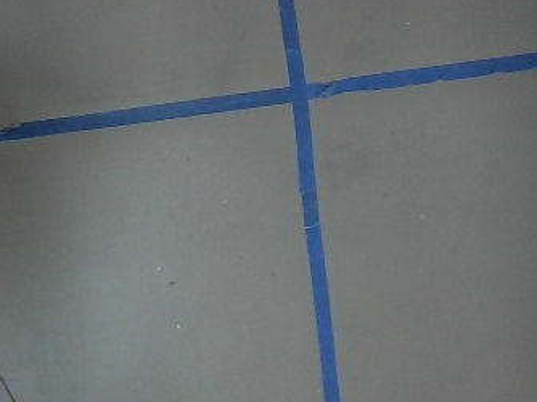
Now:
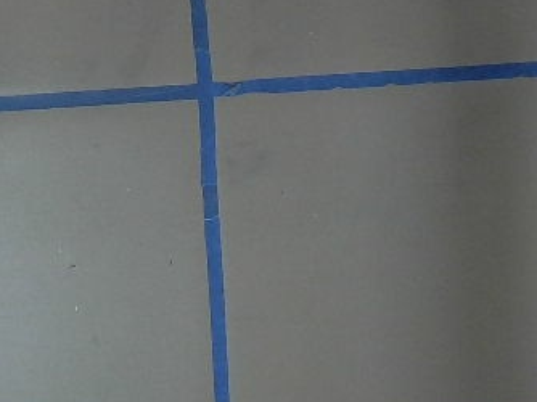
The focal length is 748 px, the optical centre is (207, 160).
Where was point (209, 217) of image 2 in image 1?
[310, 225]
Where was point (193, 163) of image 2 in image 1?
[290, 170]
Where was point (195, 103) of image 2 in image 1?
[289, 107]
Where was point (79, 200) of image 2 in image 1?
[174, 215]
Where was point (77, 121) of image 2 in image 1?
[168, 134]
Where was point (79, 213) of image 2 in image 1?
[175, 228]
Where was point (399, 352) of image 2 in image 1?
[519, 355]
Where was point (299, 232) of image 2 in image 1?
[406, 235]
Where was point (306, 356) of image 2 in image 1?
[420, 363]
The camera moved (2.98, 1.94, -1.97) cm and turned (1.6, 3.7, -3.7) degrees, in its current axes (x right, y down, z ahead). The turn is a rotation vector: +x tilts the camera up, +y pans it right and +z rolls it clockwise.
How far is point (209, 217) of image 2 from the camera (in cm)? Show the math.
Same point in image 1: (310, 225)
Lens distortion: small
With the camera's turn undone = (310, 225) rotated by (-1.6, -3.7, 3.7) degrees = (256, 251)
Shift in x = 256 − 209 = 47 px
Pixels from centre = 256 − 207 = 49 px
Depth = (focal length × move right − pixels from centre × move ahead) ÷ shift = (748 × 2.98 − 49 × (-1.97)) ÷ 47 = (2229.04 − (-96.53)) ÷ 47 = 2325.57 ÷ 47 = 49.5 cm
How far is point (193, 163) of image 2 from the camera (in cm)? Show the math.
Same point in image 1: (290, 170)
Lens distortion: small
With the camera's turn undone = (290, 170) rotated by (-1.6, -3.7, 3.7) degrees = (240, 195)
Shift in x = 240 − 193 = 47 px
Pixels from centre = 240 − 207 = 33 px
Depth = (focal length × move right − pixels from centre × move ahead) ÷ shift = (748 × 2.98 − 33 × (-1.97)) ÷ 47 = (2229.04 − (-65.01)) ÷ 47 = 2294.05 ÷ 47 = 48.8 cm
